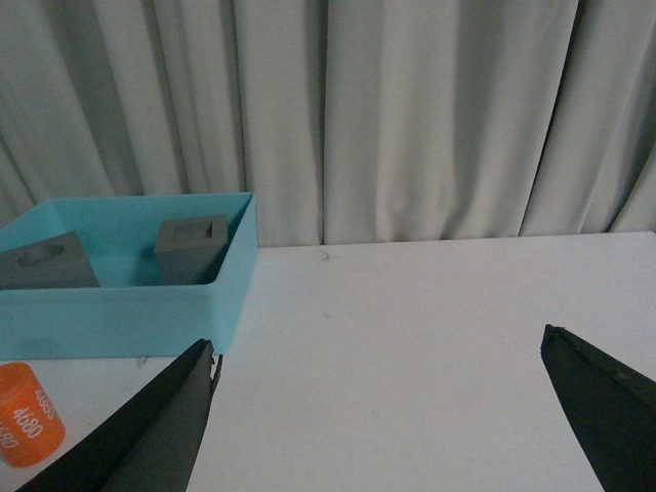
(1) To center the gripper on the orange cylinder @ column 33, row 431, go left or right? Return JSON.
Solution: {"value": "left"}
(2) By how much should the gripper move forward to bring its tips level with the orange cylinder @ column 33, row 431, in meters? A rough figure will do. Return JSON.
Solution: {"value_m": 0.14}
